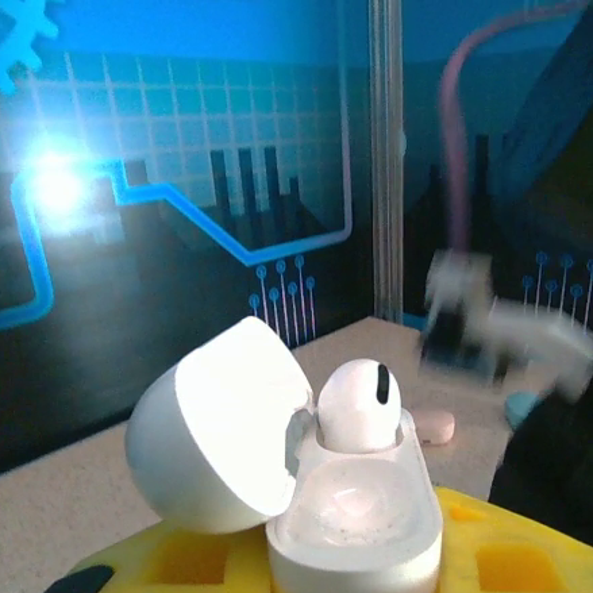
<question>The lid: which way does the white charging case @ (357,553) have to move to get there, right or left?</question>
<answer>Left.</answer>
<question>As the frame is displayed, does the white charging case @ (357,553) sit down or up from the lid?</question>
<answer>Down.</answer>
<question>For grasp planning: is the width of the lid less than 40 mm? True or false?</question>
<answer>True.</answer>
